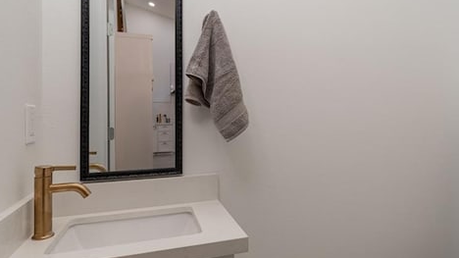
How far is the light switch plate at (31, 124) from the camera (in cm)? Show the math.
Opposite edges: (30, 104), (30, 144)
True size ≈ 12.4 cm
Size in the image = 144 - 104 = 40 px
Focal length ≈ 270 px
Distance from the camera = focal length * true size / size in the image = 270 * 12.4 / 40 = 83.7 cm
